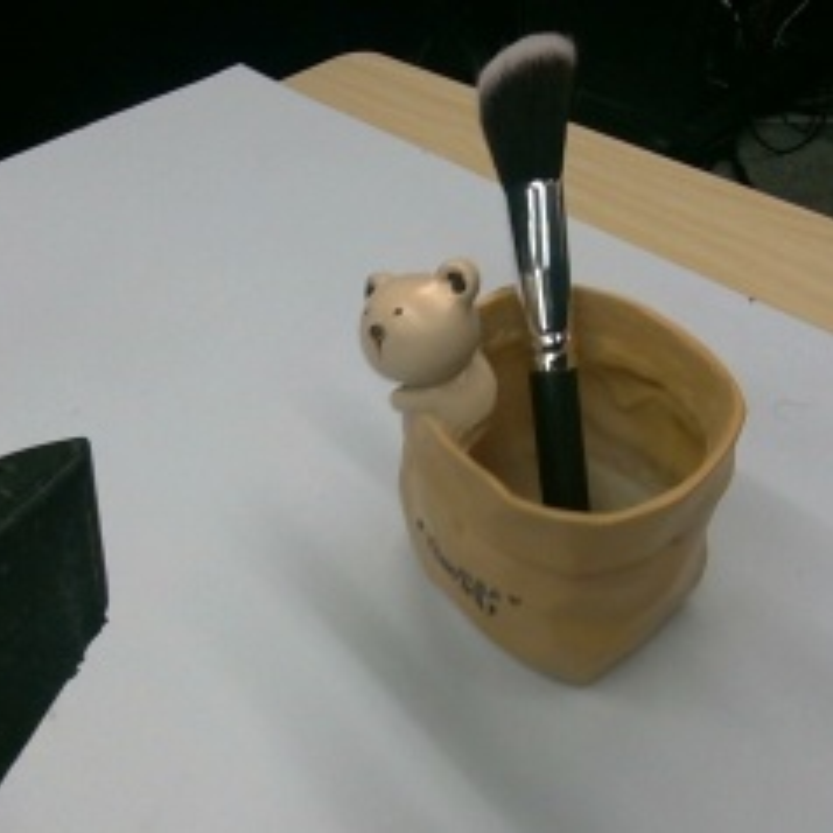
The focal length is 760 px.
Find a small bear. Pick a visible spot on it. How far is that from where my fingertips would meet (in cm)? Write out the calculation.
Where the fingertips would meet: at (465, 463), depth ≈ 11.2 cm
Small bear: at (418, 323), depth ≈ 16.0 cm
Ahead = object depth − fingertip depth = 16.0 − 11.2 = 4.8 cm
Right of the fingertips ≈ -0.6 cm
Down from the fingertips ≈ -2.6 cm
Total distance = √(ahead² + right² + down²) = √(4.8² + (-0.6)² + (-2.6)²) = 5.5 cm
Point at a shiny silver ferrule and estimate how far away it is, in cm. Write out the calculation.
Position in the image: (537, 204)
Edge pixels: (533, 184), (556, 368)
Size in pixels = √((556 − 533)² + (368 − 184)²) = 185 px
Physical size ≈ 4.4 cm
Depth = focal length × physical size / size in pixels = 760 × 4.4 / 185 = 18.1 cm
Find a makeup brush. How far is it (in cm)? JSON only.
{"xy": [526, 61], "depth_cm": 16.2}
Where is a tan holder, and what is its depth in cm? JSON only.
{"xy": [568, 582], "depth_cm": 16.4}
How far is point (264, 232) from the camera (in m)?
0.379
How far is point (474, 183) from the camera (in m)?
0.389
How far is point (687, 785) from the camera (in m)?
0.183
